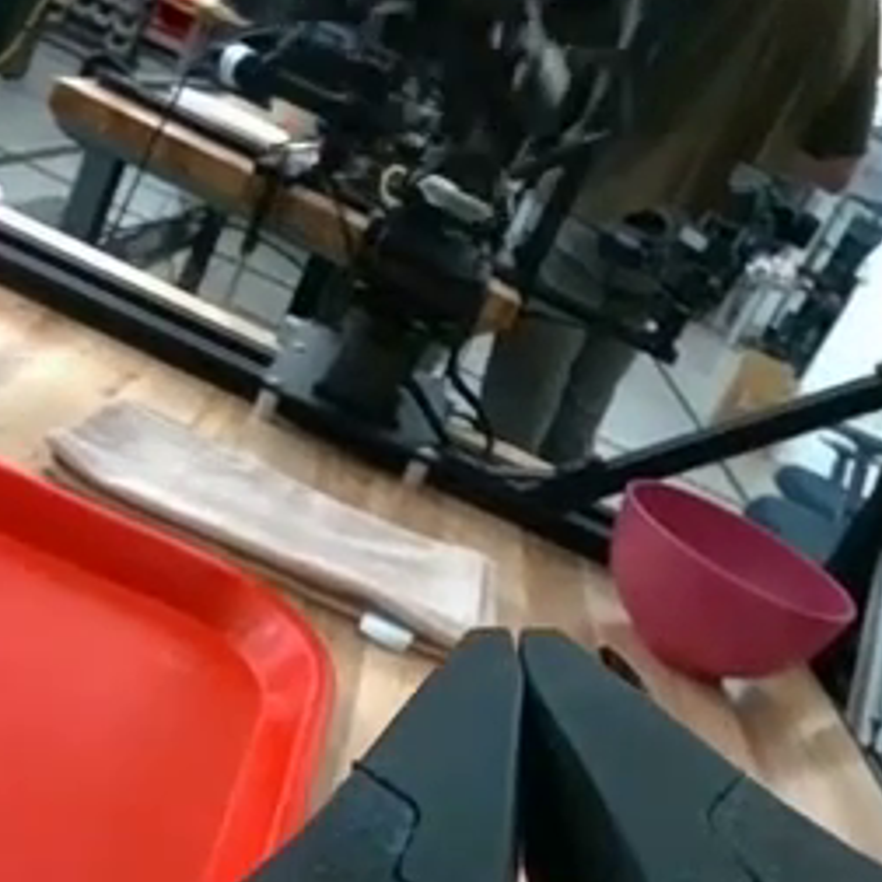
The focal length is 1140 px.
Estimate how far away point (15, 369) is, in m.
0.645
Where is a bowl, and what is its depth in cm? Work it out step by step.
Position in the image: (740, 607)
Edges: (613, 531), (810, 657)
Span in pixels = sqrt((810 - 613)^2 + (657 - 531)^2) = 234 px
Real span ≈ 13.5 cm
Depth = focal length * real span / span in pixels = 1140 * 13.5 / 234 = 65.8 cm
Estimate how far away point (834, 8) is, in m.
1.655
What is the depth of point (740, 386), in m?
4.555
